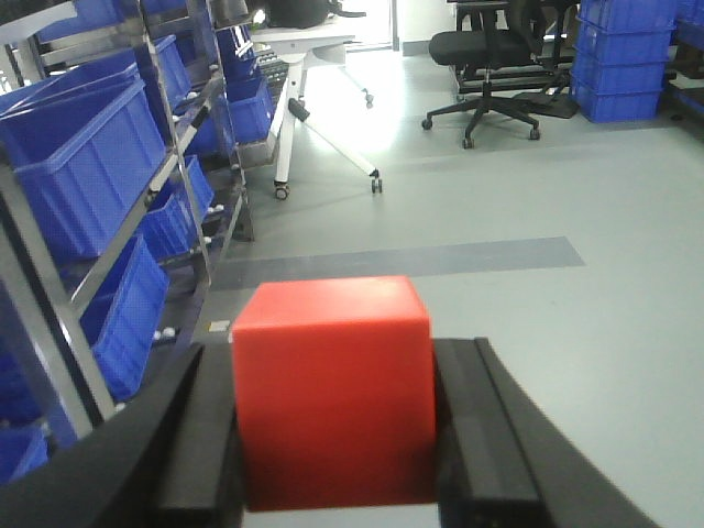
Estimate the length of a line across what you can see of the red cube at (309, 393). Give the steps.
Actual size ≈ 3.2 cm
Endpoints: (236, 397), (433, 388)
Size in pixels = √((433 − 236)² + (397 − 388)²) = 197 px
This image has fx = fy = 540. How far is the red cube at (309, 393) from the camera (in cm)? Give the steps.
Depth = focal length × actual size ÷ size in pixels = 540 × 3.2 ÷ 197 = 8.8 cm
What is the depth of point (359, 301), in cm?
9.1
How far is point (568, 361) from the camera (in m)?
1.488
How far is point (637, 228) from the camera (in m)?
2.018
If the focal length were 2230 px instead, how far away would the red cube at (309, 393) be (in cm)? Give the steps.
Depth = focal length × actual size ÷ size in pixels = 2230 × 3.2 ÷ 197 = 36.2 cm
